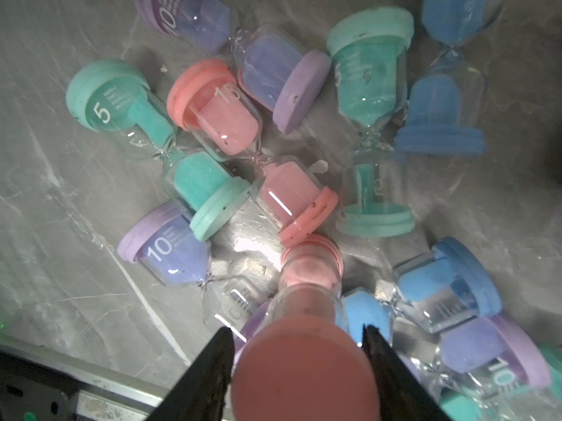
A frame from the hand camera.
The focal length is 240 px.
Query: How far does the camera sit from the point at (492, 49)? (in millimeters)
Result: 137 mm
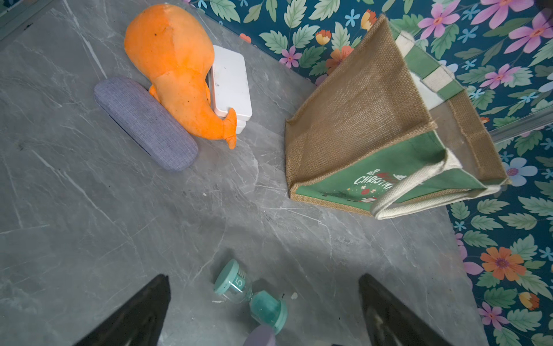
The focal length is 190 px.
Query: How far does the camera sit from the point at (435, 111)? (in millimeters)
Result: 389 mm
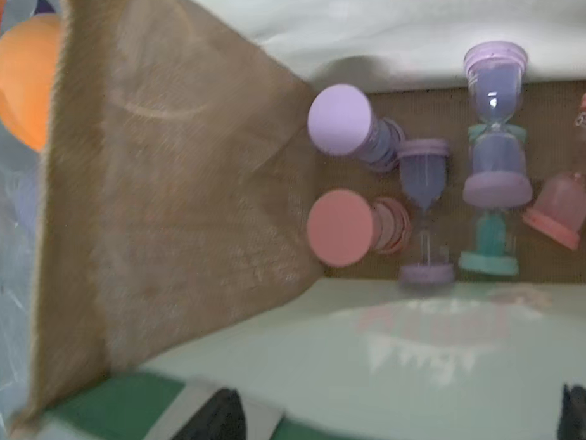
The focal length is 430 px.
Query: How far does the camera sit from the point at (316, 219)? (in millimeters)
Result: 264 mm
